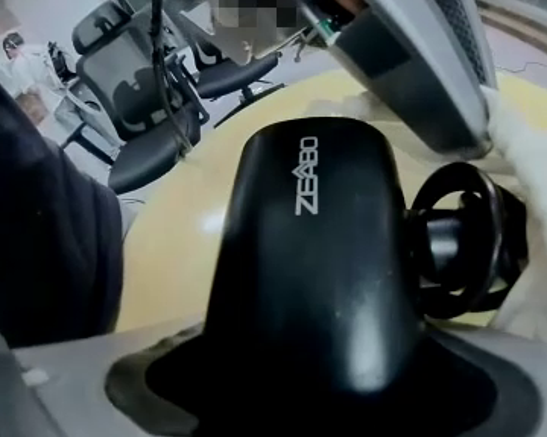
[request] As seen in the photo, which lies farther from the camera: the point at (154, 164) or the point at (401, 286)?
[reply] the point at (154, 164)
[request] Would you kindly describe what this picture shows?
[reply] A smooth black object with light lettering fills the middle of the view in front of a pale yellow tabletop, with a grey device at the upper right and dark office chairs and a person in the background.
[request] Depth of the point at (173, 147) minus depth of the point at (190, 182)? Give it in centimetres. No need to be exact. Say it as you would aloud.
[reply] sixty-six centimetres
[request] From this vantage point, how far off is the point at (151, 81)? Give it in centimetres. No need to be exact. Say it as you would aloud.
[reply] one hundred eleven centimetres
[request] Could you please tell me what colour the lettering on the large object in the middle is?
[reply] The lettering is white or light silver.
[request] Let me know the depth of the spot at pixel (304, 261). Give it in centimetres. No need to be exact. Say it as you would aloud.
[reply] nine centimetres
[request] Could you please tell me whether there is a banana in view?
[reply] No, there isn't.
